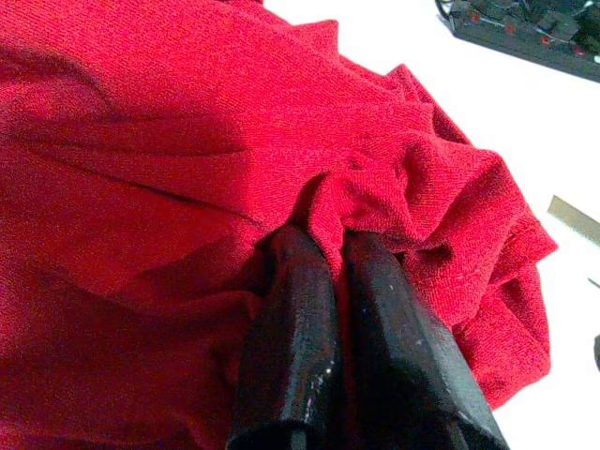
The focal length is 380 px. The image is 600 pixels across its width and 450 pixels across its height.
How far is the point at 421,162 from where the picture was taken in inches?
3.46

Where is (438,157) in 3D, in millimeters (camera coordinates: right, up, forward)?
(32, 14, 88)

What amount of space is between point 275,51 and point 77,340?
82mm

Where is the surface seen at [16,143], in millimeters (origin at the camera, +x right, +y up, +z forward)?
(-69, 18, 92)

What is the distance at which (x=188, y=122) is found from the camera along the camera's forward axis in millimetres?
85

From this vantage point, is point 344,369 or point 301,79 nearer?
point 344,369

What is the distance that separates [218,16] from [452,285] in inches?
3.22

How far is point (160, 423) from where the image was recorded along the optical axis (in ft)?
0.261

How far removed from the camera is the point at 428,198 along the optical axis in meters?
0.086

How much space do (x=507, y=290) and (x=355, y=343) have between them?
0.185 feet

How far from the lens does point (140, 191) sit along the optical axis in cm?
9.0

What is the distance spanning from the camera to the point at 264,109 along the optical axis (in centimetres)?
8.6

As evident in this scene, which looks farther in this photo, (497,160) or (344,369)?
(497,160)

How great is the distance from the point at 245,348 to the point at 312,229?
0.092 ft

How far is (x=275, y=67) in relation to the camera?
3.57 inches

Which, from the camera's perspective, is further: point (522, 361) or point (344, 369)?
point (522, 361)

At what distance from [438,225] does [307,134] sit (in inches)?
1.46

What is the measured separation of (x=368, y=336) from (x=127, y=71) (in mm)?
74

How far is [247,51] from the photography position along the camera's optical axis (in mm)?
89

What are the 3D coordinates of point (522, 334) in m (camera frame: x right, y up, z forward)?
(0.056, -0.029, 0.095)

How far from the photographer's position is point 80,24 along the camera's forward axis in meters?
0.082
